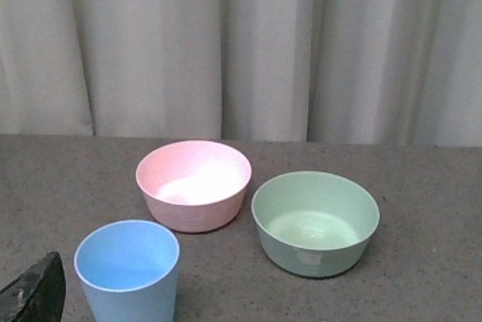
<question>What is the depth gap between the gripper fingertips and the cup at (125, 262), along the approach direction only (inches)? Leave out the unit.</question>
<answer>10.2</answer>
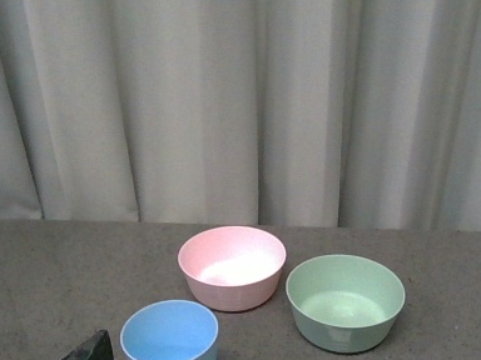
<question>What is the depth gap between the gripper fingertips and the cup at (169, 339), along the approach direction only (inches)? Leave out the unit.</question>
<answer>10.2</answer>
